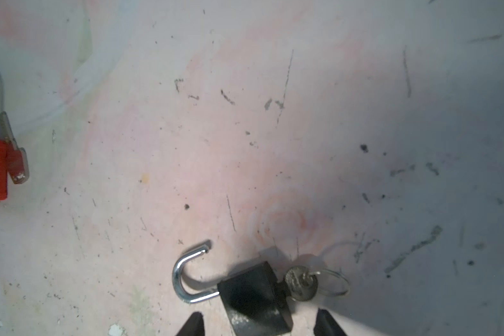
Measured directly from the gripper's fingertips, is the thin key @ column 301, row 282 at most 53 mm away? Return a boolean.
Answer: True
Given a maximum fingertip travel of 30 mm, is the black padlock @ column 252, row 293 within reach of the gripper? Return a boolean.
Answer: True
